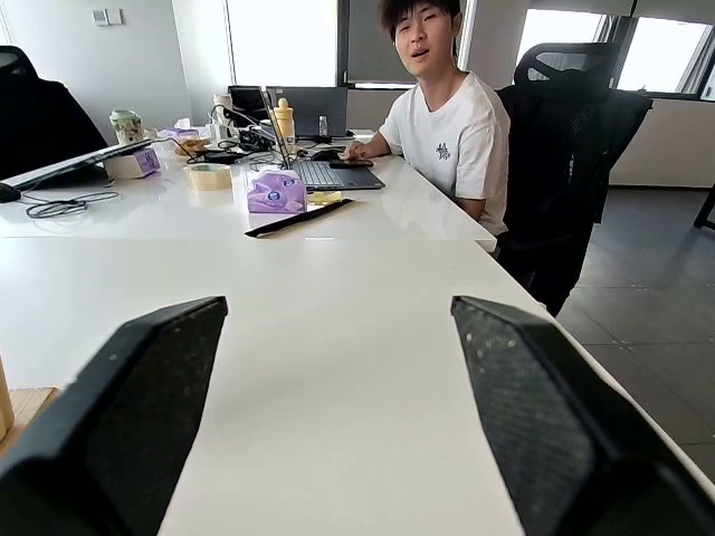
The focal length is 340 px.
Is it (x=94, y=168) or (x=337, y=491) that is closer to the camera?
(x=337, y=491)

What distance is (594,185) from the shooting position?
0.848 m

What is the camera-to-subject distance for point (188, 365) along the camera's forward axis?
0.254ft

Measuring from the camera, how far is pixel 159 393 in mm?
66

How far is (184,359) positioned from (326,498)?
16.6cm

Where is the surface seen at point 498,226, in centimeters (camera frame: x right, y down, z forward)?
(37.0, -15.3, 85.8)

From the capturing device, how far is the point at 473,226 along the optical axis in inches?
23.47

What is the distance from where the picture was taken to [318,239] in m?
0.517

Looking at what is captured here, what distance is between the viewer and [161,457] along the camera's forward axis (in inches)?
2.66

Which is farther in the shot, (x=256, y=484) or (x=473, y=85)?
(x=473, y=85)

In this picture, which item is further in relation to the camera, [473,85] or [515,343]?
[473,85]

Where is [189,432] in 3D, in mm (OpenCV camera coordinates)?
(-38, 34, 78)

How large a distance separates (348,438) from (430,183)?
762 millimetres

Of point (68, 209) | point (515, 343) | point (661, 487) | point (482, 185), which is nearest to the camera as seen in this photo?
point (661, 487)

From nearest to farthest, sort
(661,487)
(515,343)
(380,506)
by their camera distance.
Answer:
(661,487) → (515,343) → (380,506)

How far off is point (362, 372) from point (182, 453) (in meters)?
0.216

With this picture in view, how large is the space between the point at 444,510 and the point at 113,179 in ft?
3.062

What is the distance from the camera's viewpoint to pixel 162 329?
0.224 ft

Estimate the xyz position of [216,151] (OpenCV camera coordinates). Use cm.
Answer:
(-39.8, -39.5, 99.3)

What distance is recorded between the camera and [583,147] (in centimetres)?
83.7

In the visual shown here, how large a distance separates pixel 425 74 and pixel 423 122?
0.106 meters

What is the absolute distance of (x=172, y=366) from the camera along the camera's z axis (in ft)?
0.233
